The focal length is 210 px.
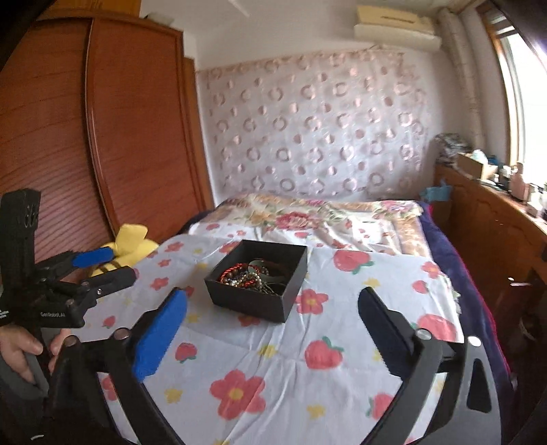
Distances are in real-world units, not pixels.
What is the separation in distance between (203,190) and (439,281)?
57.68 inches

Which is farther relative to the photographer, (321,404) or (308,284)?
(308,284)

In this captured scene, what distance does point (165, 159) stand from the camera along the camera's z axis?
107.0 centimetres

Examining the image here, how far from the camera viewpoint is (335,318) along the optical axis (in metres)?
0.277

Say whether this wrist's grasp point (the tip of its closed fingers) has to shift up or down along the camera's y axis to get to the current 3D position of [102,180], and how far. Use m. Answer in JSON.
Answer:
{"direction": "up", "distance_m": 0.257}

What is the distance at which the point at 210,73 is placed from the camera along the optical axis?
1.783m

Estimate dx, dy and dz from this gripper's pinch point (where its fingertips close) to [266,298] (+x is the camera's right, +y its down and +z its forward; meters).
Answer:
(-0.009, 0.051, 0.135)

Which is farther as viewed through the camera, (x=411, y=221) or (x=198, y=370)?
(x=411, y=221)

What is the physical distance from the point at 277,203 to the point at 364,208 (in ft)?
1.928

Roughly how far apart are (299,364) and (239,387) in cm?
7.8

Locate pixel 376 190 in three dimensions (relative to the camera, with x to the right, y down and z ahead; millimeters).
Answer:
(1050, -410, 1927)

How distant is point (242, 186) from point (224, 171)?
10.95 inches

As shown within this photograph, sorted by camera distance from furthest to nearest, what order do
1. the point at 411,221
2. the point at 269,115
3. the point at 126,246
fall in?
the point at 269,115
the point at 411,221
the point at 126,246

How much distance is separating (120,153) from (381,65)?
2184 millimetres

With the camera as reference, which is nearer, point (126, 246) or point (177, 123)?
point (126, 246)

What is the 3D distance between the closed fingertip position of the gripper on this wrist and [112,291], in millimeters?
130

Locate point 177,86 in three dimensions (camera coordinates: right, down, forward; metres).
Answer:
(-0.614, -0.940, 1.026)

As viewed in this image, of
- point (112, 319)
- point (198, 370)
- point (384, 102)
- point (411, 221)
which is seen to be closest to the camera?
point (198, 370)

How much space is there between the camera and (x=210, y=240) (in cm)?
53.6

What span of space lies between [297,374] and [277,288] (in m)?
0.155

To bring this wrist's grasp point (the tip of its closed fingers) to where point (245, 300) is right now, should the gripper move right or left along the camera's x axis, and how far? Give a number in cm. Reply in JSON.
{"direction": "left", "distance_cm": 3.9}

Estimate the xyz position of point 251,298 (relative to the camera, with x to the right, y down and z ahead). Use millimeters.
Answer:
(-28, 92, 278)

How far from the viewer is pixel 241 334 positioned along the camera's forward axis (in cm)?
27.1

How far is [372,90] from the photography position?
1476mm

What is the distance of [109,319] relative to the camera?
0.941 feet

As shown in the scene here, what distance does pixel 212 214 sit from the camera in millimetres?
1352

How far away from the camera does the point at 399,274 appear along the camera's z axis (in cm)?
33.4
